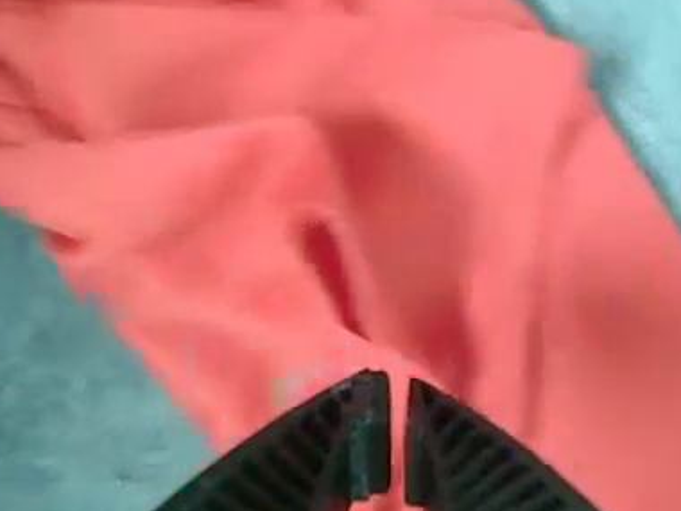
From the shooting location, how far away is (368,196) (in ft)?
0.627

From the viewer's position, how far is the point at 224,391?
0.196 meters

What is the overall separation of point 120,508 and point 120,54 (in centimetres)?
11.6

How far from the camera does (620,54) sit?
17.7 cm

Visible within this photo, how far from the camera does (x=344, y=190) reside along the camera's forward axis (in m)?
0.190

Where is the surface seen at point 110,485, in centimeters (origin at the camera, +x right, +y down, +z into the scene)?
(-5.9, 5.9, 21.9)

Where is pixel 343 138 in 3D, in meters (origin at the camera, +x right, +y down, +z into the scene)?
(0.001, -0.027, 0.187)

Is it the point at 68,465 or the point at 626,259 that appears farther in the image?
the point at 68,465

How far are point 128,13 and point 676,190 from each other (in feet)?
0.429

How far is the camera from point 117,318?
20.1 centimetres

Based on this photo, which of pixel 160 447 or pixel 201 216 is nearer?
pixel 201 216

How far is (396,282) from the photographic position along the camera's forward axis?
0.638 feet

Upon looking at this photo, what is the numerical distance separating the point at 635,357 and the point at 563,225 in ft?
0.135

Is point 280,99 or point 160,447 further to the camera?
point 160,447

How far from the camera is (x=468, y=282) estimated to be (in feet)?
0.640

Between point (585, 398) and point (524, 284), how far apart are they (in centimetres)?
3.7

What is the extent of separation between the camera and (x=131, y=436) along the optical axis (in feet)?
0.704
